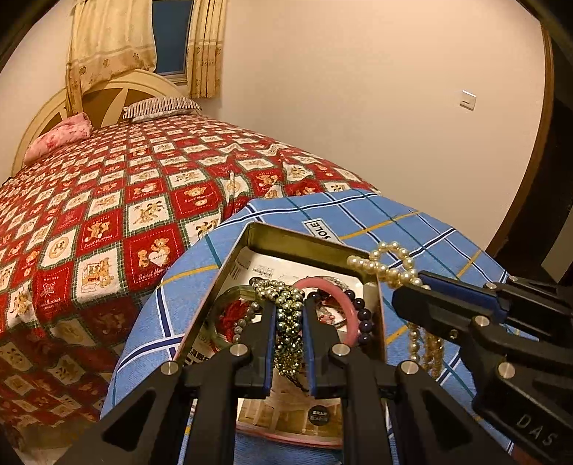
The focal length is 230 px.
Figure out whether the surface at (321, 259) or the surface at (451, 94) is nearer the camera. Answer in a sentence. For the surface at (451, 94) versus the surface at (321, 259), closer to the camera is the surface at (321, 259).
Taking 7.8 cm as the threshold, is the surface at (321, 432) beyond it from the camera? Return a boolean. True
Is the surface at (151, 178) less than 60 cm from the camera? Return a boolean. True
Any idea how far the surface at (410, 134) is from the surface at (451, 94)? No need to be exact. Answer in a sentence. In the real scene, the surface at (410, 134) and the surface at (451, 94) are separated by 39 cm, point to point.
